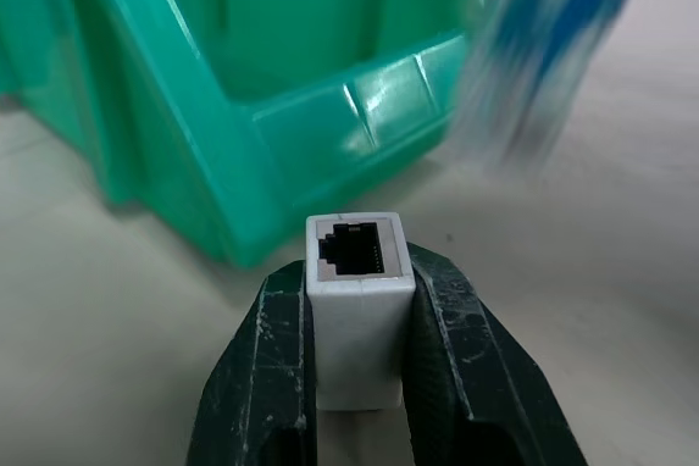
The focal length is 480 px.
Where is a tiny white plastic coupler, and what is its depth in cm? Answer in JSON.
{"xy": [358, 304], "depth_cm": 7.7}
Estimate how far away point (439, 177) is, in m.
0.15
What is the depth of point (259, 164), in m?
0.09
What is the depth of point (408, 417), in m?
0.08
